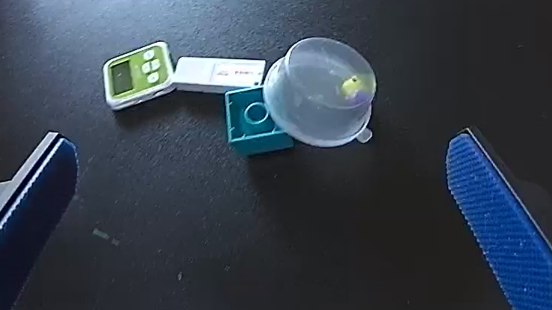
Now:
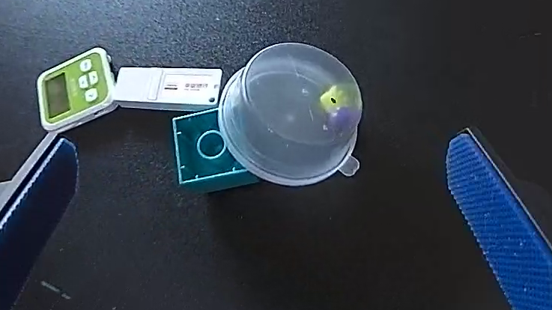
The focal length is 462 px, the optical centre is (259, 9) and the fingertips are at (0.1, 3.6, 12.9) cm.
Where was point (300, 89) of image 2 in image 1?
[329, 70]
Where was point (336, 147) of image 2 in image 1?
[355, 117]
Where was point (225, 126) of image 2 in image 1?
[268, 98]
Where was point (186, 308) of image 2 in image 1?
[224, 250]
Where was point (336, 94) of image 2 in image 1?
[356, 80]
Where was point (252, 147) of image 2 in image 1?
[290, 113]
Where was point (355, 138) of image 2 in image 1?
[370, 113]
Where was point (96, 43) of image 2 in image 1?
[158, 39]
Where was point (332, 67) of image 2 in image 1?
[354, 60]
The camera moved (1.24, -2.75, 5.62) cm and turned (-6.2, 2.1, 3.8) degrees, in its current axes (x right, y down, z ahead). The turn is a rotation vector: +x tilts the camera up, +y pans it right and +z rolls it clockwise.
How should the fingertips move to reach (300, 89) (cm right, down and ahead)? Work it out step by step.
Same point in image 1: (329, 70)
Lens distortion: small
With the camera's turn undone = (329, 70) rotated by (6.2, -2.1, -3.8) degrees = (313, 15)
Parallax in y = 15 − 89 = -74 px
Pixels from centre = 15 − 9 = 6 px
Depth = (focal length × move down − pixels from centre × move ahead) ÷ parallax = (462 × (-2.75) − 6 × 5.62) ÷ (-74) = (-1270.5 − 33.72) ÷ (-74) = -1304.22 ÷ (-74) = 17.6 cm
Right of the camera = (x − centre x) × depth ÷ focal length = (300 − 259) × 17.6 ÷ 462 = 1.6 cm
Down from the camera = (y − centre y) × depth ÷ focal length = (89 − 9) × 17.6 ÷ 462 = 3.0 cm
Offset = (right, down, depth) − fingertips = (1.6, 3.0, 17.6) − (0.1, 3.6, 12.9) = (1.5, -0.6, 4.7) cm
Would the fingertips close on that exact spot? no
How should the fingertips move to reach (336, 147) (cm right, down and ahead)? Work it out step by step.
Same point in image 1: (355, 117)
Lens distortion: small
With the camera's turn undone = (355, 117) rotated by (6.2, -2.1, -3.8) degrees = (341, 59)
Parallax in y = 59 − 147 = -88 px
Pixels from centre = 59 − 9 = 50 px
Depth = (focal length × move down − pixels from centre × move ahead) ÷ parallax = (462 × (-2.75) − 50 × 5.62) ÷ (-88) = (-1270.5 − 281) ÷ (-88) = -1551.5 ÷ (-88) = 17.6 cm
Right of the camera ≈ 3.1 cm
Down from the camera ≈ 5.5 cm
Offset = (right, down, depth) − fingertips = (3.1, 5.5, 17.6) − (0.1, 3.6, 12.9) = (3.0, 1.9, 4.7) cm
Would the fingertips close on that exact spot? no
